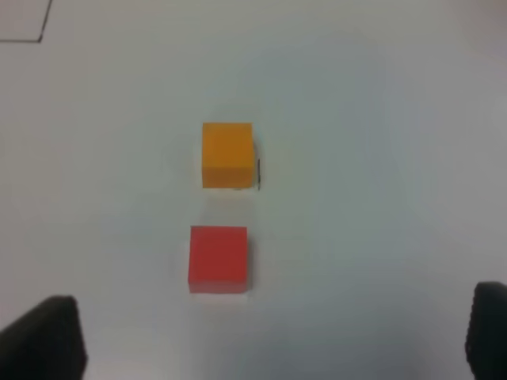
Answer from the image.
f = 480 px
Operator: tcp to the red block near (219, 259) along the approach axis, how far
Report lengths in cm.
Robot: about 19 centimeters
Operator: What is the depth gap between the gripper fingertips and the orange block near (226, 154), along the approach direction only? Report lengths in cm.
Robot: about 25 centimeters
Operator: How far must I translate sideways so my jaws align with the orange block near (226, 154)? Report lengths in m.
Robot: left: 0.02 meters
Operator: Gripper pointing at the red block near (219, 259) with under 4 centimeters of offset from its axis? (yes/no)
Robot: no
